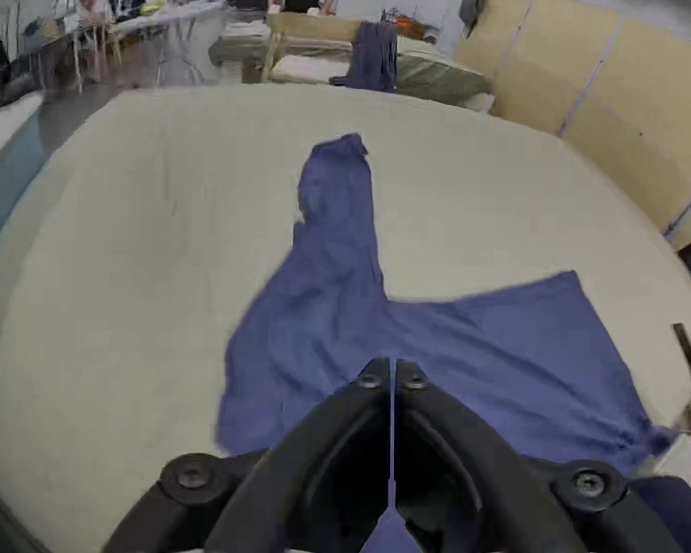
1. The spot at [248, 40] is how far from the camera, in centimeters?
133.7 centimeters
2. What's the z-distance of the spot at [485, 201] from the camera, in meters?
0.529 meters
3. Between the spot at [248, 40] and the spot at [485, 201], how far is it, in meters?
1.807 meters
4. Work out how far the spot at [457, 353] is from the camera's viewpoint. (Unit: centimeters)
32.5 centimeters
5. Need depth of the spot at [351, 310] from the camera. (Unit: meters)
0.351 meters
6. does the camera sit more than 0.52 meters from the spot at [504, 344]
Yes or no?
No
